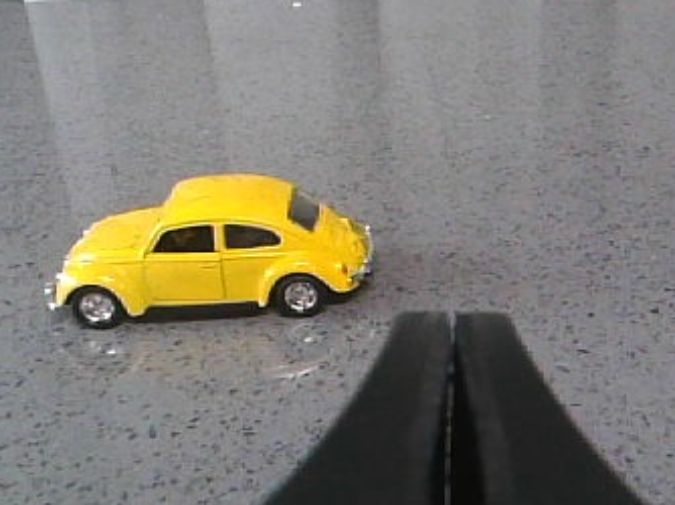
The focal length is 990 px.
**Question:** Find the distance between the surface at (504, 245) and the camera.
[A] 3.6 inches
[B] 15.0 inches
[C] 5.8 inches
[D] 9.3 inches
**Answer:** B

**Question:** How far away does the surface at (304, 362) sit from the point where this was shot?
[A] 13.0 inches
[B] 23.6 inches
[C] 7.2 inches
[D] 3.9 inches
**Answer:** A

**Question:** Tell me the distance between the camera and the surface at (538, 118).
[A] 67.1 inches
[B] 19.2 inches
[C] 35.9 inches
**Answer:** B

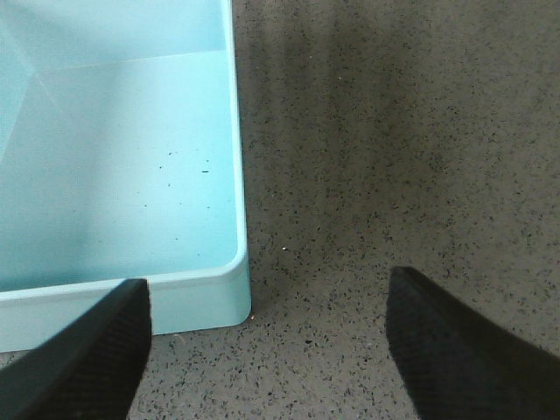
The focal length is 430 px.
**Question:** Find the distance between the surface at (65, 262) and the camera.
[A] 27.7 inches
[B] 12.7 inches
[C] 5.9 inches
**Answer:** B

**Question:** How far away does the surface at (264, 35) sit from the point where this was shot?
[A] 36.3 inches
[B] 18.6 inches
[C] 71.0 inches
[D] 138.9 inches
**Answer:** B

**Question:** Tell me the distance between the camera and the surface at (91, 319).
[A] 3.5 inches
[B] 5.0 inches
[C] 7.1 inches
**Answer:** A

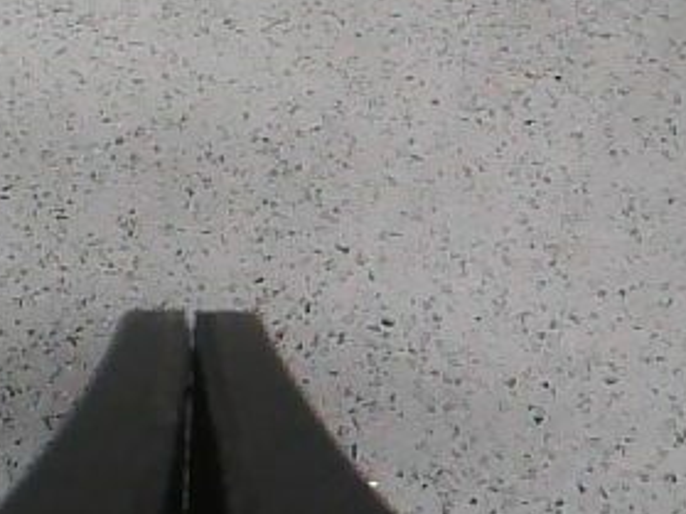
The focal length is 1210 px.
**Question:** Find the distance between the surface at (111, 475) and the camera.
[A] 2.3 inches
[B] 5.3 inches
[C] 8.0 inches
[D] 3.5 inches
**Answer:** D

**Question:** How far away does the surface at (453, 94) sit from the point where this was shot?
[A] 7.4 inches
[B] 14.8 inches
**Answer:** B

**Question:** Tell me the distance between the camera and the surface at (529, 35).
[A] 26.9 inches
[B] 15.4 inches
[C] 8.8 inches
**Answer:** B

